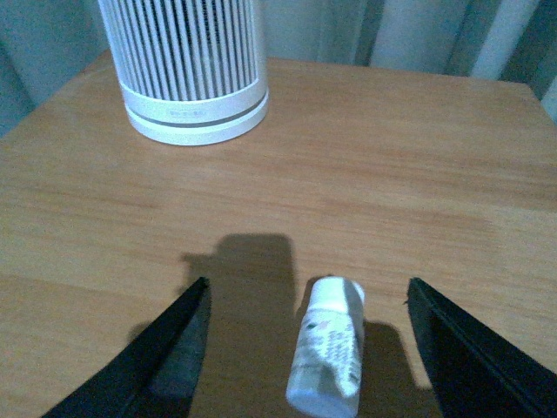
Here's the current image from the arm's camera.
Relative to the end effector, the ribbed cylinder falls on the left.
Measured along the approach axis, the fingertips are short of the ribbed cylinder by 17.9 cm.
